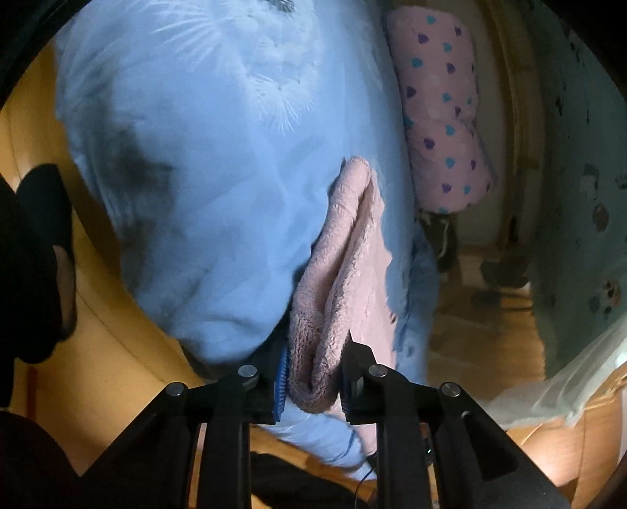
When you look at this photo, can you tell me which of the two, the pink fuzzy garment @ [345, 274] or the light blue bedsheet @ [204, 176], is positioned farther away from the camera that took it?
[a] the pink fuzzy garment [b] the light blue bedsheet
a
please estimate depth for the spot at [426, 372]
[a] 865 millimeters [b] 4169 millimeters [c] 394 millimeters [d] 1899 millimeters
a
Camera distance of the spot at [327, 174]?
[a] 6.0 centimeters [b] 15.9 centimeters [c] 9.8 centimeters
b
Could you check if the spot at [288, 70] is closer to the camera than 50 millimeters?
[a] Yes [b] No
b
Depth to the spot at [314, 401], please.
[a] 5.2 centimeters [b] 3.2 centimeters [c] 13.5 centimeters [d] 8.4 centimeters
d
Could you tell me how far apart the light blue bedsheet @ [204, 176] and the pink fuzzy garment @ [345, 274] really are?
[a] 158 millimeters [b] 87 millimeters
b
